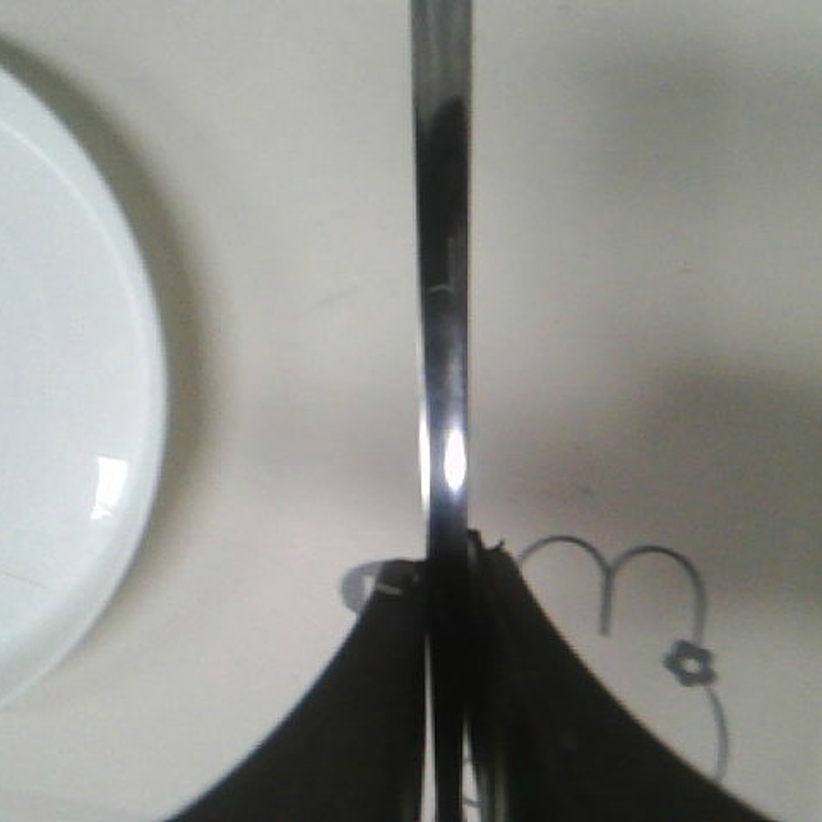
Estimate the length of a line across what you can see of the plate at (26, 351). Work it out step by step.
True size ≈ 13.9 cm
Edges: (28, 93), (28, 685)
Size in the image = 685 - 93 = 592 px
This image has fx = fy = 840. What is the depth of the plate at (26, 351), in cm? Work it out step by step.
Distance from the camera = focal length * true size / size in the image = 840 * 13.9 / 592 = 19.7 cm
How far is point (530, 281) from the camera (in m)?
0.206
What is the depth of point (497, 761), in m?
0.069
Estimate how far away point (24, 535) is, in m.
0.218
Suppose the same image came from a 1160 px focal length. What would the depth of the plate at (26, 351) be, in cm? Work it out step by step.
Distance from the camera = focal length * true size / size in the image = 1160 * 13.9 / 592 = 27.2 cm
